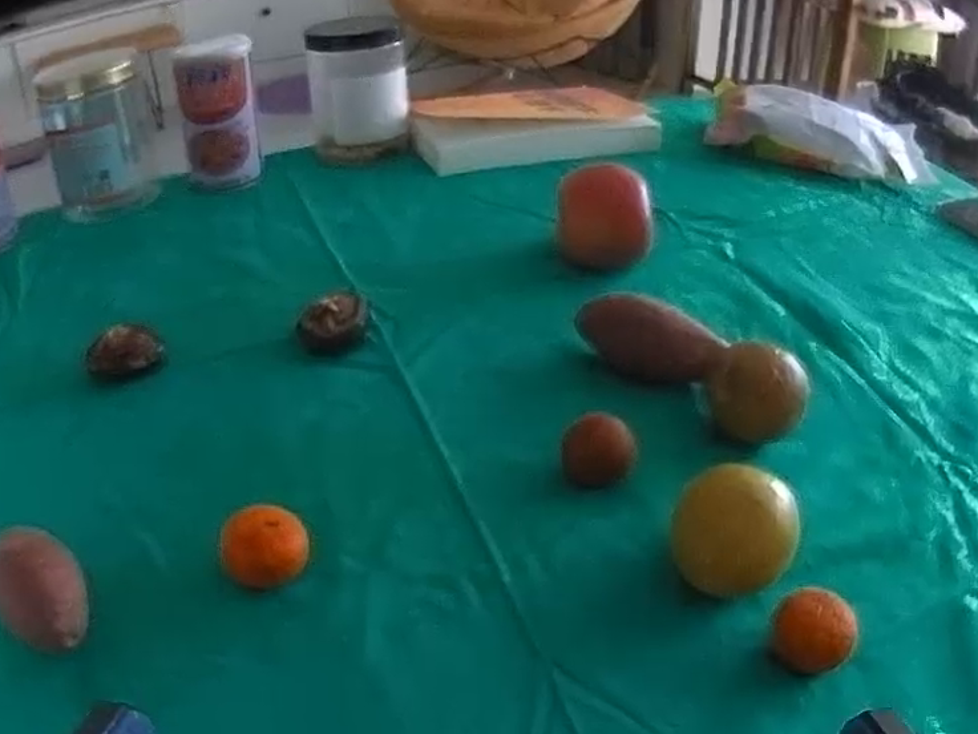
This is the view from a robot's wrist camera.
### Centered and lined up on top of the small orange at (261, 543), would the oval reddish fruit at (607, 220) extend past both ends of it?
yes

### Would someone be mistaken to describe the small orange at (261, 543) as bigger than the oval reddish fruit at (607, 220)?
yes

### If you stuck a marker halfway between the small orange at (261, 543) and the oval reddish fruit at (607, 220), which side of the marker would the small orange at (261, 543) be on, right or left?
left

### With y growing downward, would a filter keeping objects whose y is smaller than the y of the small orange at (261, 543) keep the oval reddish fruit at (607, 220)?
yes

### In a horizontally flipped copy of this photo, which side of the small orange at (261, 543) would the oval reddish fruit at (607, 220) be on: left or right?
left

